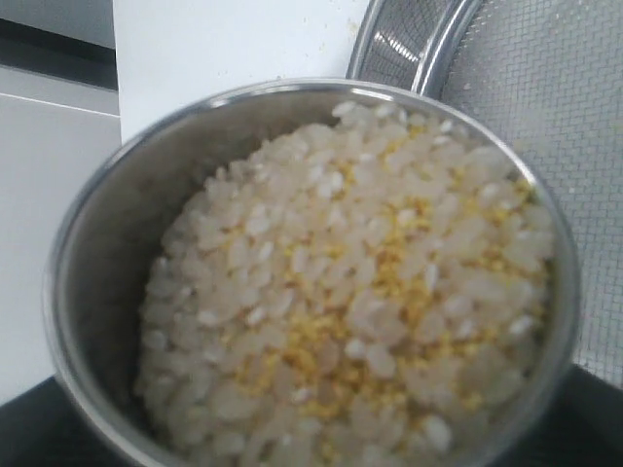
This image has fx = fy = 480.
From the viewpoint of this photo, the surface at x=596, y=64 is 17 centimetres away.
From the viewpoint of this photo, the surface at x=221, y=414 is 7 centimetres away.
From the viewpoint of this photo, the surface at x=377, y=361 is 7 centimetres away.
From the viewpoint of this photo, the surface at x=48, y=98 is 81 centimetres away.
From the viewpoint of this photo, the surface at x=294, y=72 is 31 centimetres away.
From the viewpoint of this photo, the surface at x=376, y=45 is 19 centimetres away.
